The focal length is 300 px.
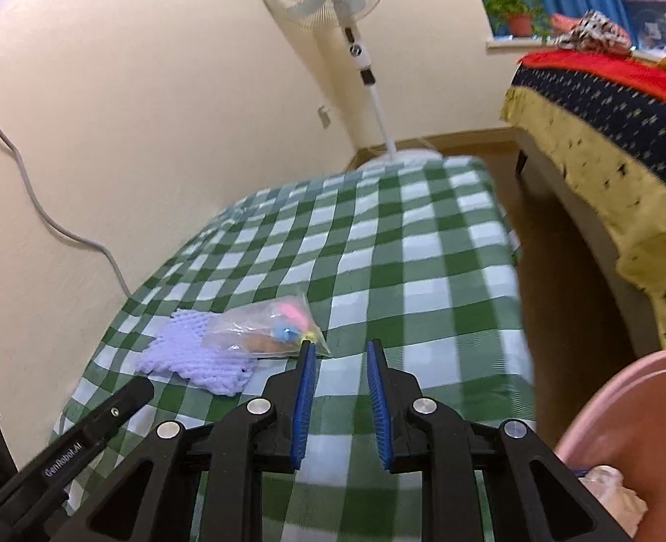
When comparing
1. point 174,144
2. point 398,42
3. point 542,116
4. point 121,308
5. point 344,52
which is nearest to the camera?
point 121,308

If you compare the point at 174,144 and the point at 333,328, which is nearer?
the point at 333,328

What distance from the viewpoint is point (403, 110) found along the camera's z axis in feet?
3.97

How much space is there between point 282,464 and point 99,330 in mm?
411

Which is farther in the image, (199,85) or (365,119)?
(365,119)

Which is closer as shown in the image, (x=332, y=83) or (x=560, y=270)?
(x=560, y=270)

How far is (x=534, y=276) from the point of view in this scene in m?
0.61

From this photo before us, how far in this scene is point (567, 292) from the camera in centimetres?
53.8

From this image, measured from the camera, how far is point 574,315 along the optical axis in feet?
1.61

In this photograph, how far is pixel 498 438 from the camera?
0.06 meters

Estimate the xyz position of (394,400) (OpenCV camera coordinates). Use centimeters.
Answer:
(1.8, 3.8, 8.2)

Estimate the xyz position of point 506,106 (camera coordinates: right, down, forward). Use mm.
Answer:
(571, -550, 763)

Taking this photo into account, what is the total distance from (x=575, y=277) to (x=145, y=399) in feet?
2.67

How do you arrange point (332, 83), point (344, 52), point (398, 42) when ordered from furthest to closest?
point (332, 83), point (344, 52), point (398, 42)

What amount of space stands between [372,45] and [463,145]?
0.62 m

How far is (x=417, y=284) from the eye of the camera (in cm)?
21.6

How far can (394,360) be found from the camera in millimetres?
176

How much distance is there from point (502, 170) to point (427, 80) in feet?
1.69

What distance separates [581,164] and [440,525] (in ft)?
1.93

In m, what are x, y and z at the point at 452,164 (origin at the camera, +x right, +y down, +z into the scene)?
(0.152, -0.137, 0.347)

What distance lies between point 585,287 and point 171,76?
1.01 meters

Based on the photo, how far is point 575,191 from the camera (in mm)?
414

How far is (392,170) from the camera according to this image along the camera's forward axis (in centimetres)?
38.2
